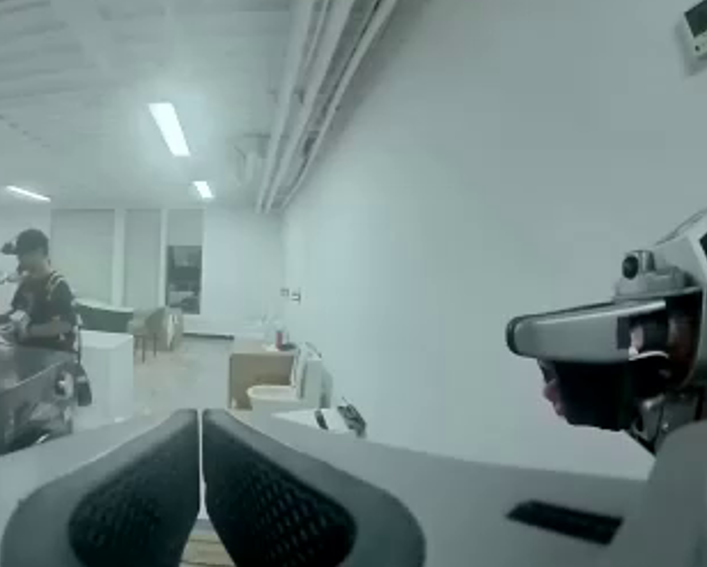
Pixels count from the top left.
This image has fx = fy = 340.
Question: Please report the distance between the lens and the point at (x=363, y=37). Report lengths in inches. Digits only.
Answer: 60.9

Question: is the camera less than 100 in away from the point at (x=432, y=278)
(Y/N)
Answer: Y.

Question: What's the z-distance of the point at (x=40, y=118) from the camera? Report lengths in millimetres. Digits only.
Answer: 2058

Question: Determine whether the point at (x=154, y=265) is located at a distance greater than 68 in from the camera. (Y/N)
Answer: Y.

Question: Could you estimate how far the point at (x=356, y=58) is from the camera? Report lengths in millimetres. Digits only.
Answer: 1688

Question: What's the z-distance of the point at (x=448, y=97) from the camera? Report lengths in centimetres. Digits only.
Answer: 127.4

